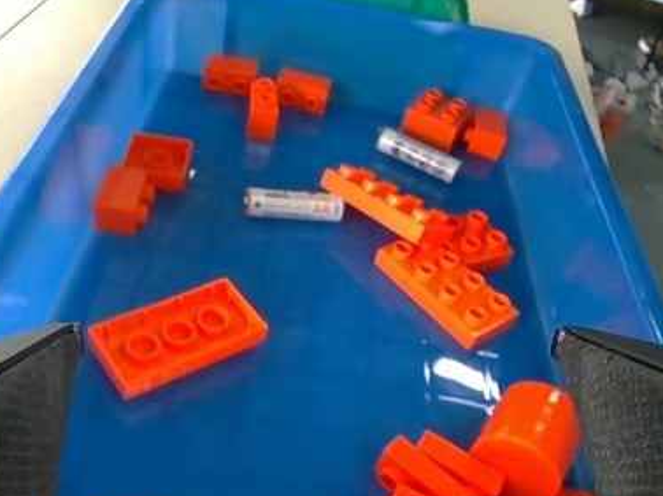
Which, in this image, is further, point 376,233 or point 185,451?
point 376,233

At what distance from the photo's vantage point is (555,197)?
0.32 m

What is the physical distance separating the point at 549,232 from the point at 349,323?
104 millimetres

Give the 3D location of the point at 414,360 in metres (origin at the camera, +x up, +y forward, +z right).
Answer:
(-0.044, 0.269, 0.032)

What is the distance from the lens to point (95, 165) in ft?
0.92

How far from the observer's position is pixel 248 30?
387 mm

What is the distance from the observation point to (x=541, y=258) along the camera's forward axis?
316 mm

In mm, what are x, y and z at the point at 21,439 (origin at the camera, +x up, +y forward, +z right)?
(-22, 73, -35)

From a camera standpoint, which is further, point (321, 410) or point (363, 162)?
point (363, 162)

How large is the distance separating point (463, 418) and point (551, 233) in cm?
10.3

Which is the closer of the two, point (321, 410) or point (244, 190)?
point (321, 410)

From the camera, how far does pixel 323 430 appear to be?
235 mm

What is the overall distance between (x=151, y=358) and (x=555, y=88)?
0.796 ft

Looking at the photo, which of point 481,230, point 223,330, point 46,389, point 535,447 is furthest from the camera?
point 481,230

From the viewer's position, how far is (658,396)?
0.267ft

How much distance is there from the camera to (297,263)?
0.30 metres

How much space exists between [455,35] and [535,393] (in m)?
0.23

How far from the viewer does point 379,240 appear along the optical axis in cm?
31.9

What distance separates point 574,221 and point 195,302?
159 mm

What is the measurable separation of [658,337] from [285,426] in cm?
12.4

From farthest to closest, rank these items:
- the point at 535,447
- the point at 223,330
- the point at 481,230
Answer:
the point at 481,230 → the point at 223,330 → the point at 535,447

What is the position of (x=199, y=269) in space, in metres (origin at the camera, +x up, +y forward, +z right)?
(-0.009, 0.281, -0.055)

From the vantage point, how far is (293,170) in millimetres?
347
